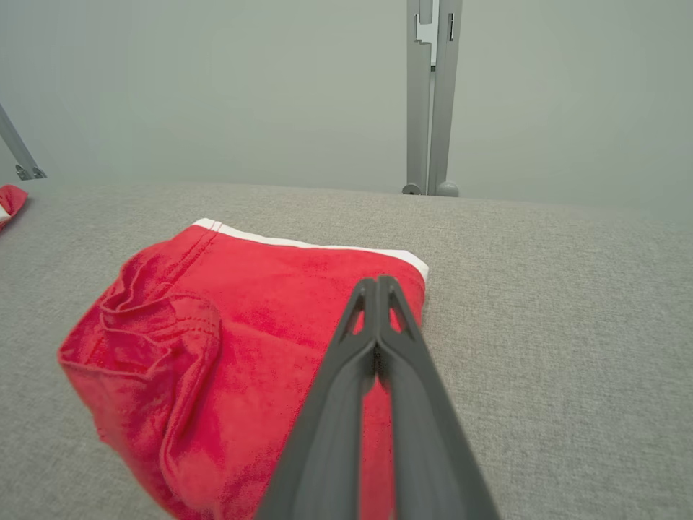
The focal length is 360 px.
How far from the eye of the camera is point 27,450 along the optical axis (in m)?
0.18

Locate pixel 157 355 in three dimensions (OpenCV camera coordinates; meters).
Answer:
(-0.073, 0.037, 0.140)

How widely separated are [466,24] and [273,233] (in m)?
0.44

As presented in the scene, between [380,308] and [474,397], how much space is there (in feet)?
0.41

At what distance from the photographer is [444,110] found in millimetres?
583

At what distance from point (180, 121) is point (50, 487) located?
71.9cm

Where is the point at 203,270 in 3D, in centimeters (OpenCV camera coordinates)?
(-8.0, 0.6, 20.4)

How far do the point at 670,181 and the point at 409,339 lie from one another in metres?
0.69

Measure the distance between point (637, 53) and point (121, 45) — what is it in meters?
0.86

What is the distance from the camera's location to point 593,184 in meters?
0.58

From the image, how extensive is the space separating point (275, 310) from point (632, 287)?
0.790ft

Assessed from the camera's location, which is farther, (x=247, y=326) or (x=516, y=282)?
(x=516, y=282)

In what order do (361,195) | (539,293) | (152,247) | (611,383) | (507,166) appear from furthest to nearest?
(507,166) → (361,195) → (539,293) → (152,247) → (611,383)

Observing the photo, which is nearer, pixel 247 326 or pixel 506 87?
pixel 247 326

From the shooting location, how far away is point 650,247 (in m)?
0.27

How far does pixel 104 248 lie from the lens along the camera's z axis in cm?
32.1

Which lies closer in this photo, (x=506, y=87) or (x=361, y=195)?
(x=361, y=195)

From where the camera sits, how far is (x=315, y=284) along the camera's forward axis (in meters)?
0.20

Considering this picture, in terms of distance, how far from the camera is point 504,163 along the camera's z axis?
604 millimetres

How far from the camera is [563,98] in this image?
0.52 meters

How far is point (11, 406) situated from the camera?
204mm

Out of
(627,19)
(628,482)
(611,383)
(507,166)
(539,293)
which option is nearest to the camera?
(628,482)

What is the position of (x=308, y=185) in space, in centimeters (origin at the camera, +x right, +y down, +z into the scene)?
(-7.7, -15.3, 73.7)
